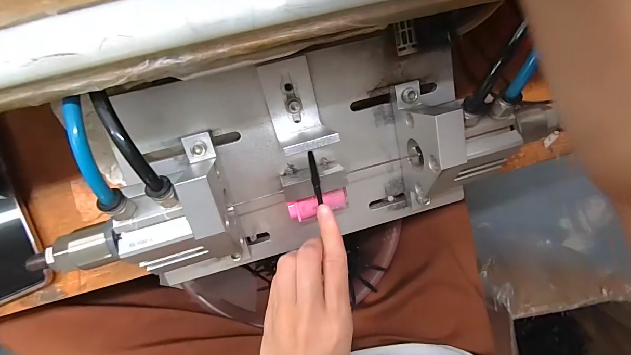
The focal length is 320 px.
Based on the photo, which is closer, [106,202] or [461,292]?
[106,202]

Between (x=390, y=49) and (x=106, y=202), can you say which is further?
(x=390, y=49)

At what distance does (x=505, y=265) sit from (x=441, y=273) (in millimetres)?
365

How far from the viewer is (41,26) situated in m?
0.146

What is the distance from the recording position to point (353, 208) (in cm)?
28.4

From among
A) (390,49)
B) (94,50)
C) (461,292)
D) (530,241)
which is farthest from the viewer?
(530,241)

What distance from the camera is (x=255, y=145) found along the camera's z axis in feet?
0.851

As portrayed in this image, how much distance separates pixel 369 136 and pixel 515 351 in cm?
56.0

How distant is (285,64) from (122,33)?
0.371 ft

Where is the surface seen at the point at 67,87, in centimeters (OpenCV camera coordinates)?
(-12.2, -4.4, 16.0)

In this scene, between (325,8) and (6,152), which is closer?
(325,8)

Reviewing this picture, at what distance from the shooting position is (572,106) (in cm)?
17.6

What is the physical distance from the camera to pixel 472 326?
0.423 meters

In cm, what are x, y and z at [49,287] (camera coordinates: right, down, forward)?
(-23.3, 9.6, 28.2)

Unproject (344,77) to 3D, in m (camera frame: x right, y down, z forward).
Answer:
(0.023, -0.079, 0.256)

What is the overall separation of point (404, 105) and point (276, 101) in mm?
101

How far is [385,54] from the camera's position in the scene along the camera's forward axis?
0.844ft

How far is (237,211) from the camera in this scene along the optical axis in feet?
0.877

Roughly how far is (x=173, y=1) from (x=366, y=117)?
0.535 ft

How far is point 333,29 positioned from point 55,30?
13.1 centimetres

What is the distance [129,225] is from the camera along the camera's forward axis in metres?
0.199

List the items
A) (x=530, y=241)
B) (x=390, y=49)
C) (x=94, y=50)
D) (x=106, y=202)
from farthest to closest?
1. (x=530, y=241)
2. (x=390, y=49)
3. (x=106, y=202)
4. (x=94, y=50)

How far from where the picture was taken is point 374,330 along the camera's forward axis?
1.436 feet
